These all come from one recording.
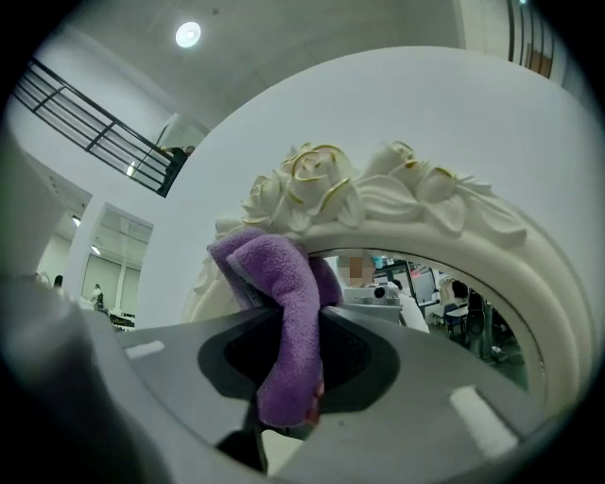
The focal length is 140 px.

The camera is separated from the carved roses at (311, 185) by 10cm.
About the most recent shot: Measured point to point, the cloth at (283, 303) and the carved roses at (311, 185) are 8cm apart.
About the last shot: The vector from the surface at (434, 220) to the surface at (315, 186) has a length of 8cm.
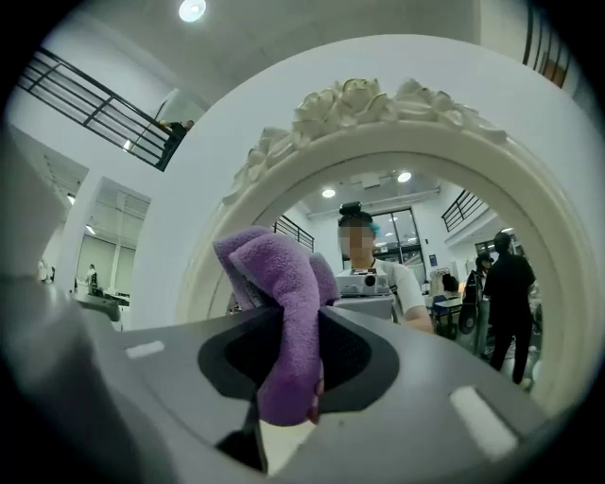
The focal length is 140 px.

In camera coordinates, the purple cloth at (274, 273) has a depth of 10cm.
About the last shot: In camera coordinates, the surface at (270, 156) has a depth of 14cm.
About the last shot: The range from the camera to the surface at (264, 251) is 11cm.
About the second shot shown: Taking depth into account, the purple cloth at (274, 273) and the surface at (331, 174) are 12cm apart.
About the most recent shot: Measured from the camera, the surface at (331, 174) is 15cm away.
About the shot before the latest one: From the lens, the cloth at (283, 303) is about 9cm away.
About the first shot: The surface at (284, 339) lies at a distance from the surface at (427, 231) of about 11cm.
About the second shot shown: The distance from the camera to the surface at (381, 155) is 12cm.
